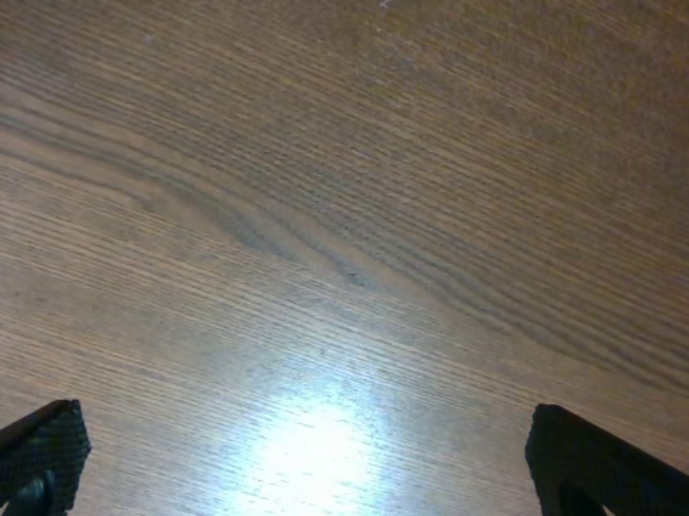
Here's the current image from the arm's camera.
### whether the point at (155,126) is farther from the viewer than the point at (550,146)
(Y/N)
N.

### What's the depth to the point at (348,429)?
0.229 metres.

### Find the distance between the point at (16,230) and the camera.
0.181 metres.

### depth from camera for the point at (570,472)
0.084 metres.

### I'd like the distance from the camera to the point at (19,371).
0.196 metres.

